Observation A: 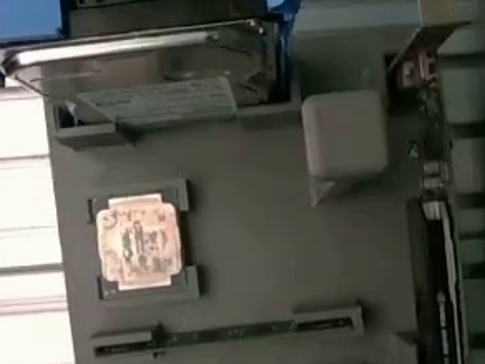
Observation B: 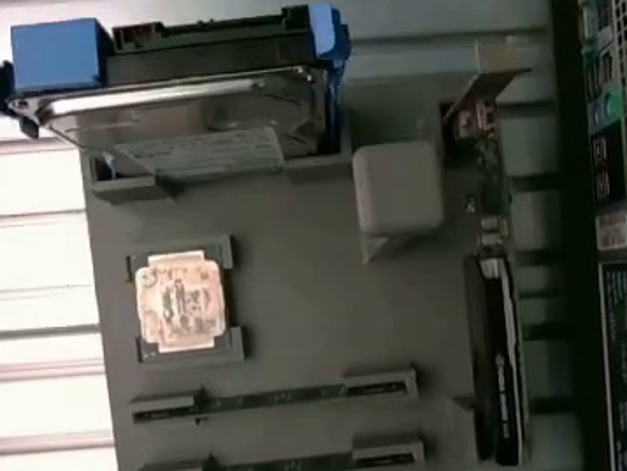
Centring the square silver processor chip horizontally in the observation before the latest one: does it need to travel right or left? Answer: right
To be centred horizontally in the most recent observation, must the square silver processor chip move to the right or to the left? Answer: right
